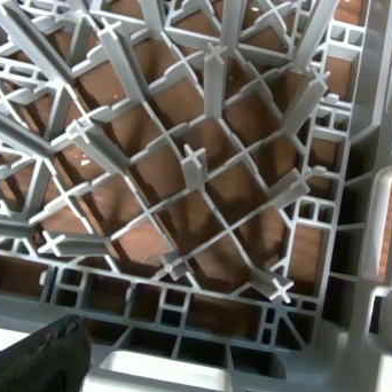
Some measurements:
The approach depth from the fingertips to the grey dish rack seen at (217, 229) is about 15.6 cm.
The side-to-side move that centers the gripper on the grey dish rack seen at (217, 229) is 1.8 cm to the left.
